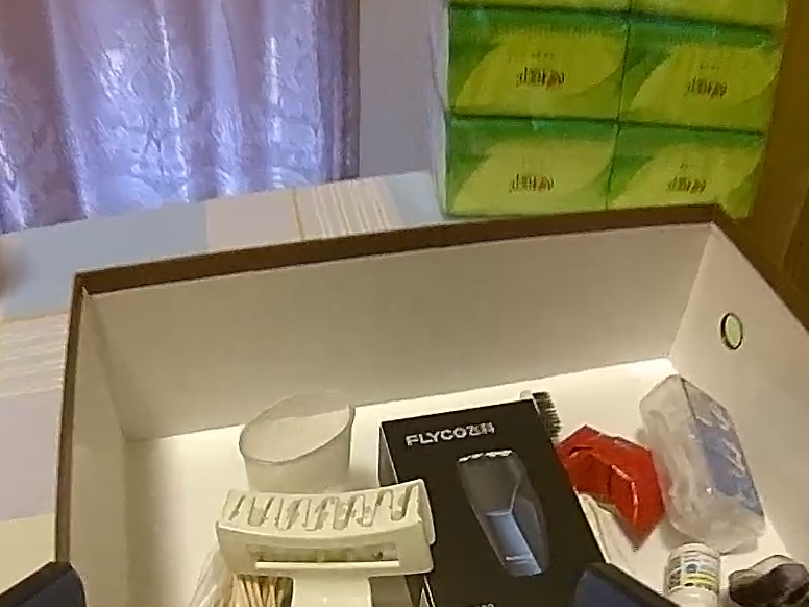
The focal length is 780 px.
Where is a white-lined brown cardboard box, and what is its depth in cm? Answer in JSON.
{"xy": [399, 296], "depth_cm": 36.4}
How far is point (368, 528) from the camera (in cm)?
28.8
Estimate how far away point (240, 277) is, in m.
0.341
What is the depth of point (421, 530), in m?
0.286
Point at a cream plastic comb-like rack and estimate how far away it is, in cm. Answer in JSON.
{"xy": [323, 531], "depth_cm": 29.2}
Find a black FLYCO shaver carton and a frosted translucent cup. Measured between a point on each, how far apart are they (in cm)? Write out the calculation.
Black FLYCO shaver carton: pixel (488, 536), depth ≈ 31.4 cm
Frosted translucent cup: pixel (297, 437), depth ≈ 32.6 cm
Difference in the image plane ≈ 8.9 cm
Depth difference = 32.6 - 31.4 = 1.2 cm
Straight-line distance = √(difference in the image plane² + depth difference²) = √(8.9² + 1.2²) = 9.0 cm
